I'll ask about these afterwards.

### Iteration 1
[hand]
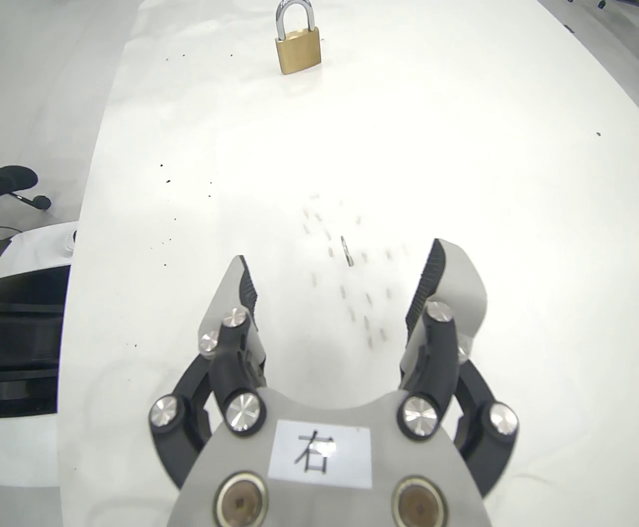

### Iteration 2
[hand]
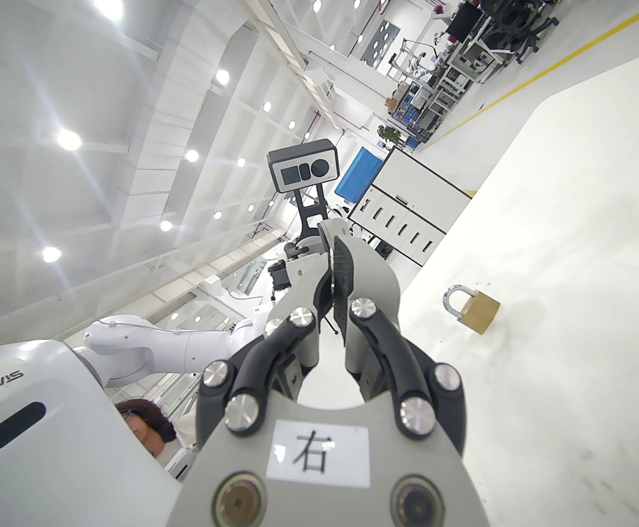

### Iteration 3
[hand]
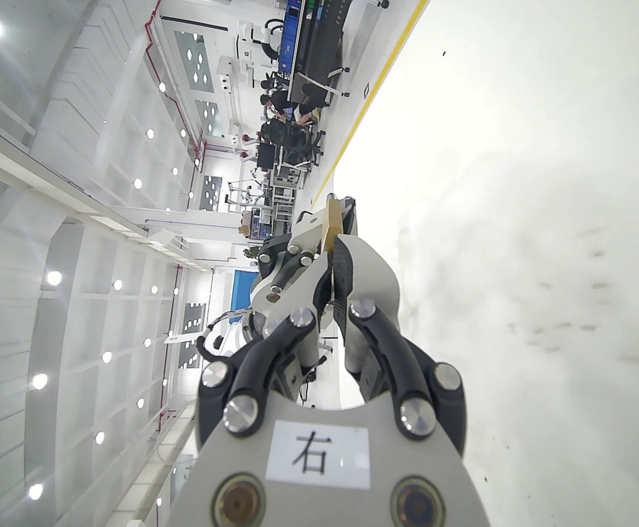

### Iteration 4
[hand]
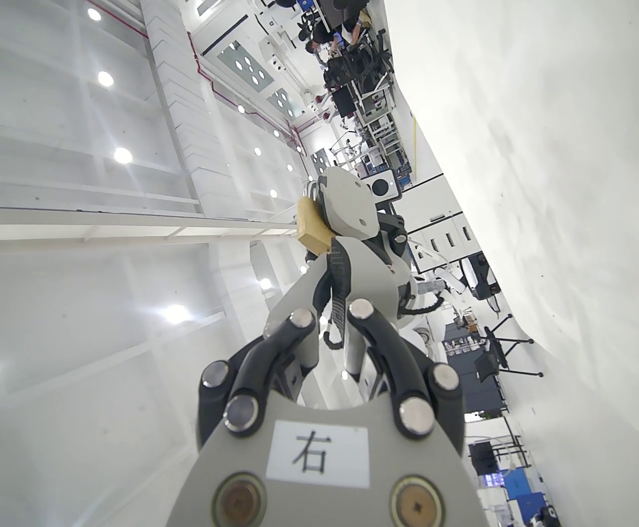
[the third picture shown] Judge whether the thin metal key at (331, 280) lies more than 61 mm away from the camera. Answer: Yes
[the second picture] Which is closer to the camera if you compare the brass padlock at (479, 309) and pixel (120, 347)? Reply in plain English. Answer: The brass padlock at (479, 309), I think.
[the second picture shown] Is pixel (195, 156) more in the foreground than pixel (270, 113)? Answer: Yes
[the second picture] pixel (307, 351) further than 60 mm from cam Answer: Yes
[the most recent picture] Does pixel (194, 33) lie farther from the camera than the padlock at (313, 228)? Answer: Yes
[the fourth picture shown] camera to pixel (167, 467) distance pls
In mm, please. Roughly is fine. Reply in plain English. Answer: The camera is 2450 mm from pixel (167, 467).
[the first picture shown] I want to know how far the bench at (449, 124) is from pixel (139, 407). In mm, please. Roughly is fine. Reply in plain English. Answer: About 322 mm, straight-line.
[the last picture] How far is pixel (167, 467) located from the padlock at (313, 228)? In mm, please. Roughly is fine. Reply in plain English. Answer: Best guess: 3733 mm.
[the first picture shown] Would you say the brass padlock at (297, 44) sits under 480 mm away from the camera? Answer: Yes
